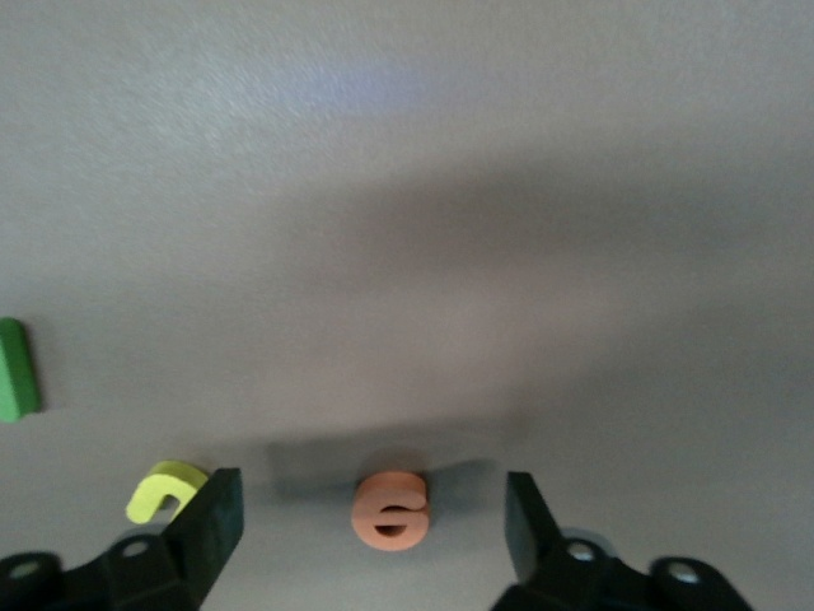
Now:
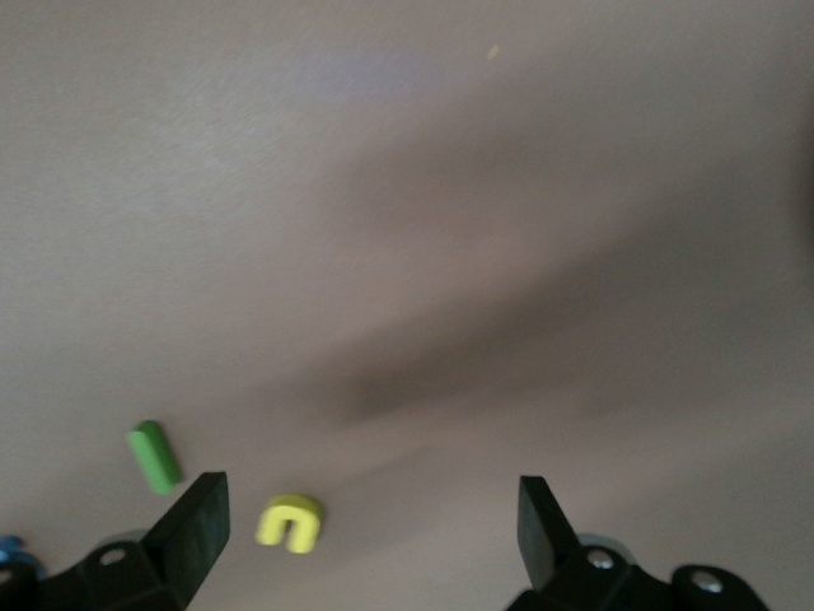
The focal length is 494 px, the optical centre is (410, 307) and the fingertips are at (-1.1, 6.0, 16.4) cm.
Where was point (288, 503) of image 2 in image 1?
[175, 473]
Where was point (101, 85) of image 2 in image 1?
out of view
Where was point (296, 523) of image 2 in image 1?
[177, 501]
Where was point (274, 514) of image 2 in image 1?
[154, 485]
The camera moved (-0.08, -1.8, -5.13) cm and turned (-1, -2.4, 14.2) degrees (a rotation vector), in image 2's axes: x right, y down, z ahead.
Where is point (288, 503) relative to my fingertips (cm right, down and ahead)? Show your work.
Match in image 1: (175, 473)
Lens distortion: small
Corrected for the turn = (175, 473) rotated by (1, 2.4, -14.2) degrees = (246, 510)
Shift in x = 246 − 288 = -42 px
Pixels from centre = 246 − 410 = -164 px
Depth = (focal length × move right − pixels from centre × move ahead) ÷ shift = (494 × (-0.08) − (-164) × (-5.13)) ÷ (-42) = (-39.52 − 841.32) ÷ (-42) = -880.84 ÷ (-42) = 21.0 cm
Right of the camera = (x − centre x) × depth ÷ focal length = (288 − 410) × 21.0 ÷ 494 = -5.2 cm
Down from the camera = (y − centre y) × depth ÷ focal length = (503 − 307) × 21.0 ÷ 494 = 8.3 cm
From the fingertips = (right, down, depth) − fingertips = (-5.2, 8.3, 21.0) − (-1.1, 6.0, 16.4) = (-4.1, 2.3, 4.6) cm
If I closed now, would that point be between the fingertips? no
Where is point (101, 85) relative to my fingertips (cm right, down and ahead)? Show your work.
Match in image 1: out of view, so can't triangulate
Estimated depth ≈ 16.9 cm
Right of the camera ≈ -10.7 cm
Down from the camera ≈ -7.7 cm
From the fingertips = (right, down, depth) − fingertips = (-10.7, -7.7, 16.9) − (-1.1, 6.0, 16.4) = (-9.6, -13.7, 0.5) cm
If I closed now, would that point be between the fingertips? no
